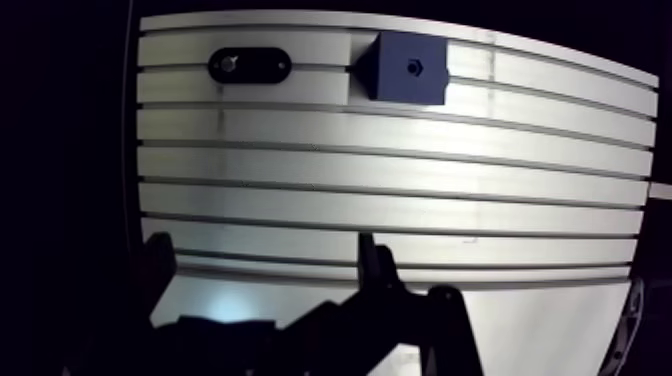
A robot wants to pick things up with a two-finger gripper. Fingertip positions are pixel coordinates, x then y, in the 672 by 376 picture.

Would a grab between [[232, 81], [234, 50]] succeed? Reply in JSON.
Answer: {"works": false, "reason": "too_narrow"}

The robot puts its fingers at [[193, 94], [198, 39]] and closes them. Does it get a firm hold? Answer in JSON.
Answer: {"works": false, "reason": "misses"}

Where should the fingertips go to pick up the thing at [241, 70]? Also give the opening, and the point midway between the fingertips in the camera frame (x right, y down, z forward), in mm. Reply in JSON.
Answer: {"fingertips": [[260, 99], [261, 32]], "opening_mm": 86, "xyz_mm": [-88, -163, 445]}

